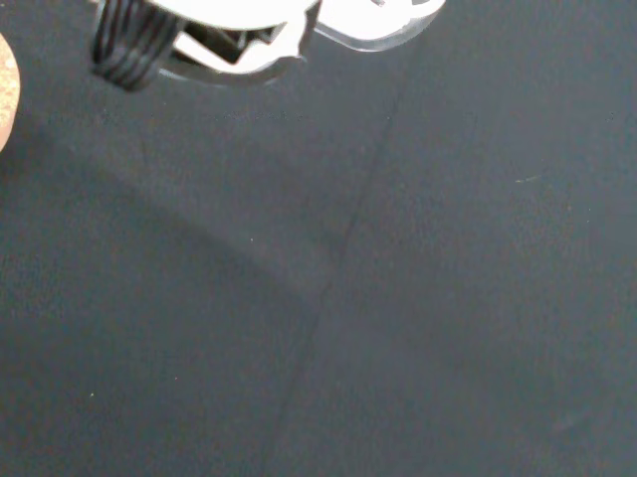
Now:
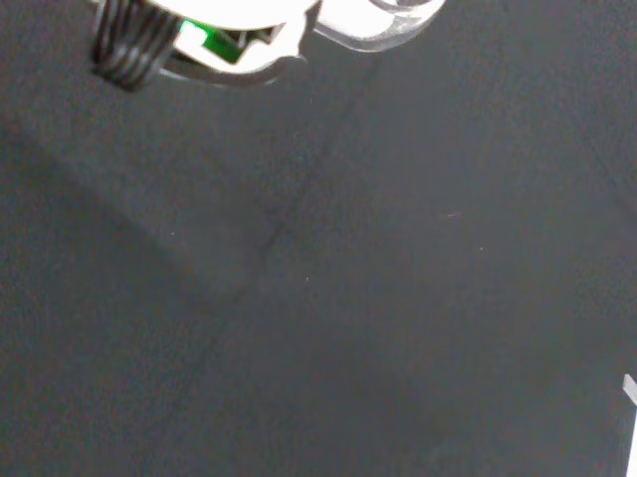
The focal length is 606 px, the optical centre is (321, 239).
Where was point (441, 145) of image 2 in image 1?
[505, 111]
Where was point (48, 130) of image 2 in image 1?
[122, 161]
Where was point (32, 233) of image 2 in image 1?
[123, 258]
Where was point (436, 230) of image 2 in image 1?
[515, 197]
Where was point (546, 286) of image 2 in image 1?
out of view
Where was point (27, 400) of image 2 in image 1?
[144, 415]
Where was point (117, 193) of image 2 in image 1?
[194, 209]
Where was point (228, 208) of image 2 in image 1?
[300, 207]
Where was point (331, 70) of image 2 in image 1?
[378, 56]
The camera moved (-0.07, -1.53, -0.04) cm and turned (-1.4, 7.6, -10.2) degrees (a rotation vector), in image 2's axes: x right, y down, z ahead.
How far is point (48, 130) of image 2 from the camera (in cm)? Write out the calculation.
Match in image 1: (122, 161)
Lens distortion: small
Without the rotation = (122, 161) rotated by (1.4, -7.6, 10.2) degrees = (47, 98)
Shift in y = 98 − 130 = -32 px
Pixels from centre = 98 − 239 = -141 px
Depth = (focal length × move down − pixels from centre × move ahead) / shift = (606 × (-1.53) − (-141) × (-0.04)) / (-32) = (-927.18 − 5.64) / (-32) = -932.82 / (-32) = 29.2 cm
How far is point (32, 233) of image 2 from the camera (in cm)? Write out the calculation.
Match in image 1: (123, 258)
Lens distortion: small
Without the rotation = (123, 258) rotated by (1.4, -7.6, 10.2) degrees = (31, 199)
Shift in y = 199 − 233 = -34 px
Pixels from centre = 199 − 239 = -40 px
Depth = (focal length × move down − pixels from centre × move ahead) / shift = (606 × (-1.53) − (-40) × (-0.04)) / (-34) = (-927.18 − 1.6) / (-34) = -928.78 / (-34) = 27.3 cm
